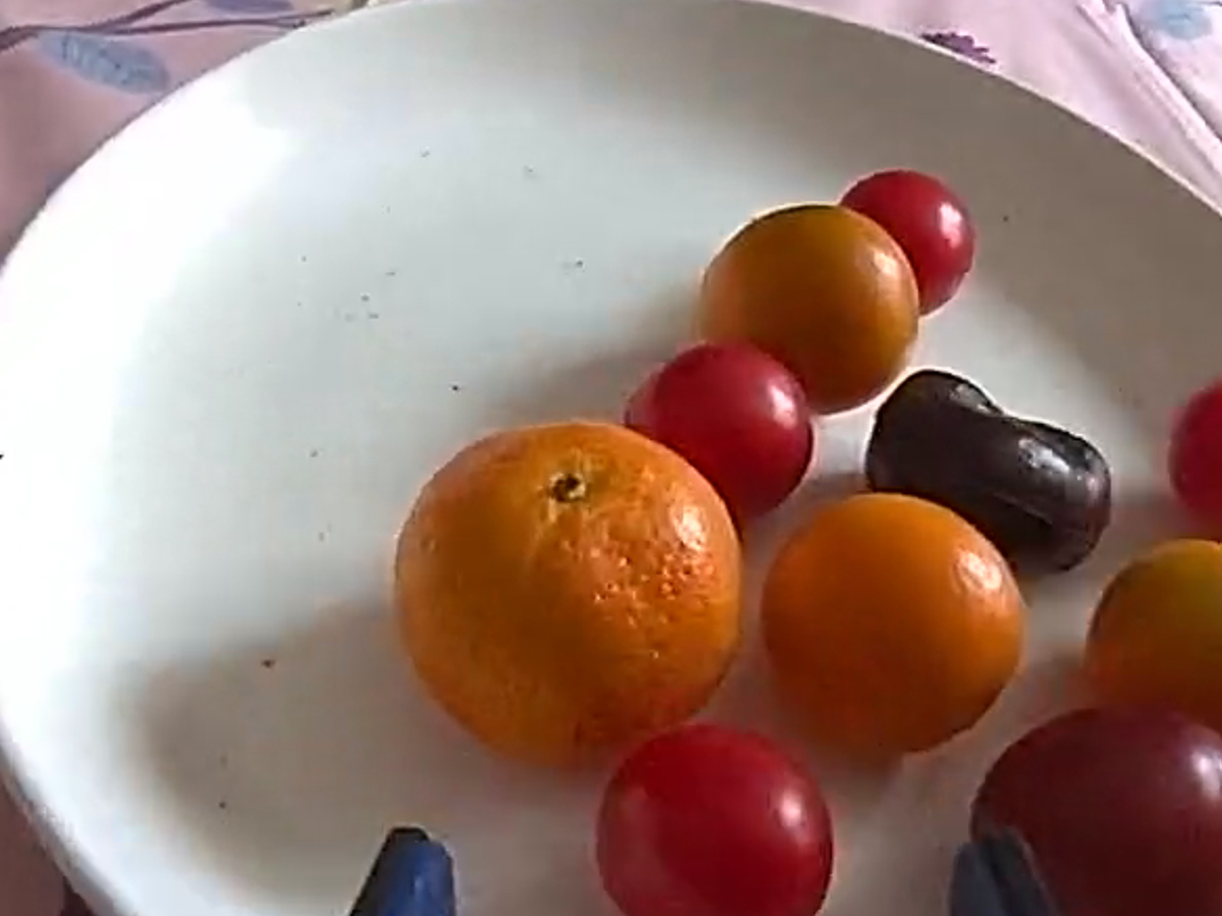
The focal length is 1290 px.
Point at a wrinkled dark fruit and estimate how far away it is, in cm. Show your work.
Pixel: (986, 468)
Edge pixels: (876, 408), (1104, 533)
Apparent span = √((1104 − 876)² + (533 − 408)²) = 260 px
True span ≈ 4.2 cm
Distance from the camera = focal length × true span ÷ apparent span = 1290 × 4.2 ÷ 260 = 20.8 cm
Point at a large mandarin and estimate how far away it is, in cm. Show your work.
Pixel: (566, 587)
Edge pixels: (390, 595), (745, 595)
Apparent span = 745 − 390 = 355 px
True span ≈ 4.6 cm
Distance from the camera = focal length × true span ÷ apparent span = 1290 × 4.6 ÷ 355 = 16.7 cm
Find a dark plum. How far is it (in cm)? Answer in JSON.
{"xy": [1122, 835], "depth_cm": 15.3}
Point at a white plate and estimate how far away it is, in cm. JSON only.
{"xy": [216, 342], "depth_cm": 21.7}
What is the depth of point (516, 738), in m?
0.166
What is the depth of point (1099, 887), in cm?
15.2
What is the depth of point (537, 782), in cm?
18.2
